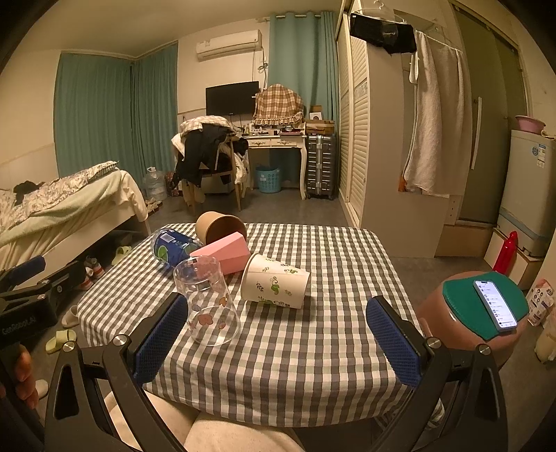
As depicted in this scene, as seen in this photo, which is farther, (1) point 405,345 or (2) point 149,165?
(2) point 149,165

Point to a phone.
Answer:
(495, 306)

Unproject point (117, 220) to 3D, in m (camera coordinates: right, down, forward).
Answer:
(-1.155, -0.094, 1.228)

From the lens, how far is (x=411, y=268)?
3.762ft

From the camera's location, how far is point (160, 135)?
9.105 ft

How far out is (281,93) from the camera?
217.0 cm

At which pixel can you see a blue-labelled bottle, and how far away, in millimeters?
(170, 247), 337 millimeters

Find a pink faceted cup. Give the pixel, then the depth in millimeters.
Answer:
(226, 256), 334 millimeters

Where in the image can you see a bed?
(52, 216)

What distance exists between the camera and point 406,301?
0.898 ft

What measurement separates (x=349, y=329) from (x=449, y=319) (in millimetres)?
252

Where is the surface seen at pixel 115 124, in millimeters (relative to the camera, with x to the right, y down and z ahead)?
(-2521, -1692, 2285)

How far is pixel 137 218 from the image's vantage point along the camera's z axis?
152.4 cm

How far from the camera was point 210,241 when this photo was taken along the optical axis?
38.4cm

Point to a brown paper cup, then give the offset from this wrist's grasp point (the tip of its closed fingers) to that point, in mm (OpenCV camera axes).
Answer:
(219, 228), offset (-111, -47, 263)

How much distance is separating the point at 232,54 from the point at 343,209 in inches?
97.24

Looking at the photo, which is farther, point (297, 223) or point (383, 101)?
point (297, 223)

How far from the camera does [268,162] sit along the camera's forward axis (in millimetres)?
2619

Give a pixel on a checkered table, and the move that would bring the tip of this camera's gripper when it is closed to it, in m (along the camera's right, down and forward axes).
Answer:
(313, 365), offset (0.038, 0.109, 0.073)

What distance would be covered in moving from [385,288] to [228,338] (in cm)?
24.6

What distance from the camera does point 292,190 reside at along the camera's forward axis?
2670 millimetres

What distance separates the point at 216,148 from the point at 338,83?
5.707 feet
